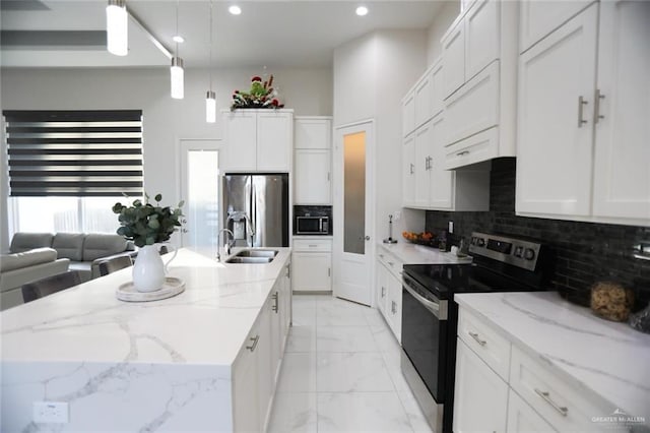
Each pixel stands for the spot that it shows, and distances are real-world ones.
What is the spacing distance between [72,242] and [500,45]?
19.4ft

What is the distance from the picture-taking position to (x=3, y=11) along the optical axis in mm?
3393

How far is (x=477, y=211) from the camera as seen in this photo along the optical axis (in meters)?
2.52

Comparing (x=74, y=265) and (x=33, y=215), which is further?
(x=33, y=215)

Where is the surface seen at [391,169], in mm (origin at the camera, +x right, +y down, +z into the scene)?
(855, -607, 3746)

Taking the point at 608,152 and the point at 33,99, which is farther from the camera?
the point at 33,99

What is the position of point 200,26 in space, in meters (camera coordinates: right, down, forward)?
(-1.58, -2.40, 3.70)

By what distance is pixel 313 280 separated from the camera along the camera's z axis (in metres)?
4.32

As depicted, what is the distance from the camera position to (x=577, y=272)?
4.90 ft

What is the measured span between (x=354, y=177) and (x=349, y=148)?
1.33ft

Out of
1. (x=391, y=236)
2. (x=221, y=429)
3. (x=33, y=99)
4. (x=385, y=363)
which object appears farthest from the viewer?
(x=33, y=99)

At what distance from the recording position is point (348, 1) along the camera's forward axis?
3.23m

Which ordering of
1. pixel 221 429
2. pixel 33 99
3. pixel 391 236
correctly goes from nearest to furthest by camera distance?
pixel 221 429, pixel 391 236, pixel 33 99

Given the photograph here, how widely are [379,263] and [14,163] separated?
6.42m

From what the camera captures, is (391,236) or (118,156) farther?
(118,156)

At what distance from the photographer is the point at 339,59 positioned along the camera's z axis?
4113 mm

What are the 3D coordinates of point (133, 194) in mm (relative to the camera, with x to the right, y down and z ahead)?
(-3357, -383, 5113)

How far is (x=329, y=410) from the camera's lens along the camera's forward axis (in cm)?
195

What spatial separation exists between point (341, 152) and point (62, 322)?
3439mm

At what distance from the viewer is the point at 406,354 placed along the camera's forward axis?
7.26 ft

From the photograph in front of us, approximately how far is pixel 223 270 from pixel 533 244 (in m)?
1.95

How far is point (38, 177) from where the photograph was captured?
16.6 ft

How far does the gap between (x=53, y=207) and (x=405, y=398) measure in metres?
6.30
